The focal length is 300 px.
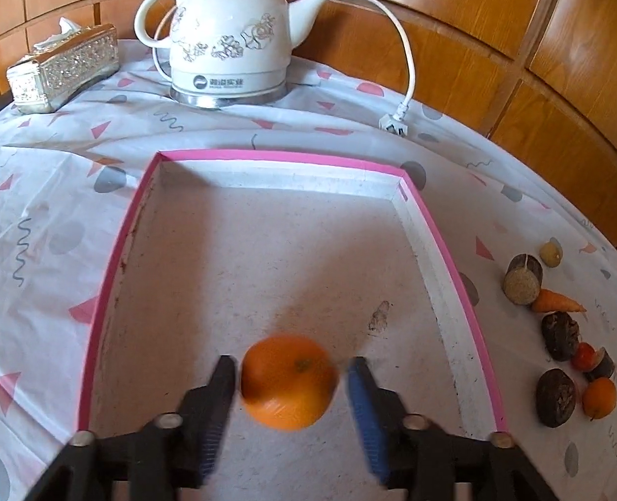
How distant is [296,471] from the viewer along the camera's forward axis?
0.101 meters

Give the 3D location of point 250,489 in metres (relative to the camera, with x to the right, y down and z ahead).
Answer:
(-0.022, 0.096, 0.092)

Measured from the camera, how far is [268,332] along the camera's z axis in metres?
0.141

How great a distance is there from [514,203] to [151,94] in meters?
0.430

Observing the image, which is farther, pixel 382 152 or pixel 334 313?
pixel 382 152

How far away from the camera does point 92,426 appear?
78 millimetres

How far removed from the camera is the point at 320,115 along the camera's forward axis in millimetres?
264

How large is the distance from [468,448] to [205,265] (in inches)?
5.76

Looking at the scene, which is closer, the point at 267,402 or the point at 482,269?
the point at 267,402

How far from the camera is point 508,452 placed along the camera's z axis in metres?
0.050

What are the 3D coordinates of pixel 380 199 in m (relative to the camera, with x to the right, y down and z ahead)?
(0.056, -0.040, 0.227)

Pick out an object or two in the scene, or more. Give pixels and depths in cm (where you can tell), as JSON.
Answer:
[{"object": "mandarin", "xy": [289, 383], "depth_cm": 9.4}, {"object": "white kettle", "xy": [229, 35], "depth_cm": 23.3}, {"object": "silver tissue box", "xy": [64, 69]}, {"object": "carrot", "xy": [557, 301]}, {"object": "pink-rimmed tray", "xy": [116, 256], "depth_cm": 12.3}]

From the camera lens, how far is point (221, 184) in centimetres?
19.9

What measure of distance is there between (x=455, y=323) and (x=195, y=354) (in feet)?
0.447

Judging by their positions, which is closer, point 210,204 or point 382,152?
point 210,204

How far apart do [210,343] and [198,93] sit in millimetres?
274

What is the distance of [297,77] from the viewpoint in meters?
0.359

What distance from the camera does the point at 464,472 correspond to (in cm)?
5.2
